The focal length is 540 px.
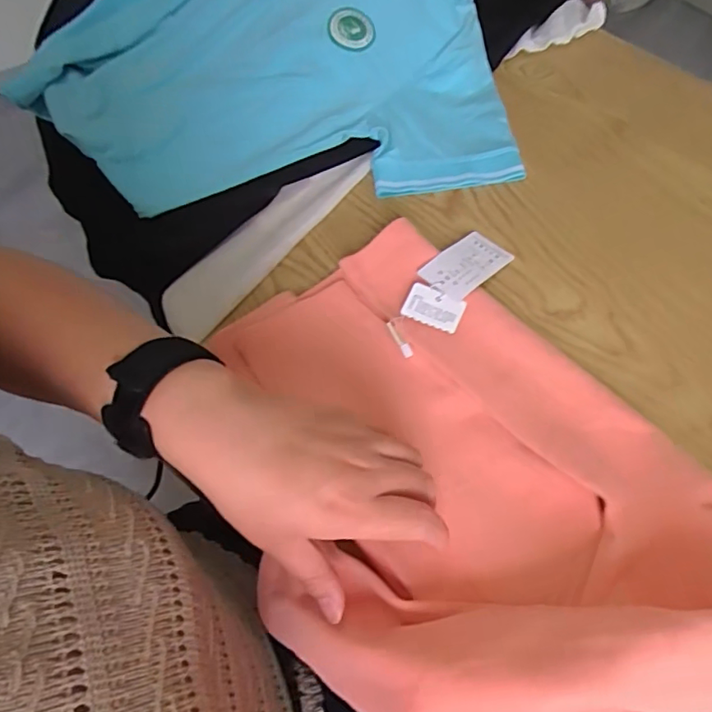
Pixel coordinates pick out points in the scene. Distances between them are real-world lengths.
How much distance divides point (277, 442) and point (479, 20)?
23.47 inches

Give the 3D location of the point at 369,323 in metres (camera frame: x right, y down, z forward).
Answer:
(0.012, -0.026, 0.429)

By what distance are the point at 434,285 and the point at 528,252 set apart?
3.86 inches

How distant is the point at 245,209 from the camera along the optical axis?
524mm

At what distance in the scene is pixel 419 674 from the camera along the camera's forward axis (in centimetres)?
27.1

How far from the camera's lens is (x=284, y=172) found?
537 mm

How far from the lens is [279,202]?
1.717ft

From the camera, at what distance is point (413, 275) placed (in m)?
0.439

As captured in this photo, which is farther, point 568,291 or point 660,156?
point 660,156

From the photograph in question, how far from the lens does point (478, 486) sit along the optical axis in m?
0.349

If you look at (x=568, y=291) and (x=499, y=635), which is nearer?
(x=499, y=635)

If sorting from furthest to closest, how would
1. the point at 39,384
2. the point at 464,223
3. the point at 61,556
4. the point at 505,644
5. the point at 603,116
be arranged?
the point at 603,116, the point at 464,223, the point at 39,384, the point at 505,644, the point at 61,556

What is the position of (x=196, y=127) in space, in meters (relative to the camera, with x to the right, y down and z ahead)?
(-0.171, -0.246, 0.577)

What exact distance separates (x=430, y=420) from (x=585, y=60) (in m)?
0.498

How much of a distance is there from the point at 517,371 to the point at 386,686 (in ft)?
0.692

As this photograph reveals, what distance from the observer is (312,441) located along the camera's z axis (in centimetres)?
28.2

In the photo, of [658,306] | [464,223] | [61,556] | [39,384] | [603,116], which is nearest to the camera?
[61,556]

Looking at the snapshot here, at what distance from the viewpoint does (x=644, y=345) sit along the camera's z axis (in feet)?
1.299

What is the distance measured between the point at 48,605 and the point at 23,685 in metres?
0.026

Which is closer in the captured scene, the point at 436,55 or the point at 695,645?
the point at 695,645

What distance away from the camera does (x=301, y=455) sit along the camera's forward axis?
27.7 centimetres

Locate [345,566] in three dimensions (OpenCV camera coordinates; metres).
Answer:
(-0.005, 0.123, 0.327)

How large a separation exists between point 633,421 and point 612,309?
105mm
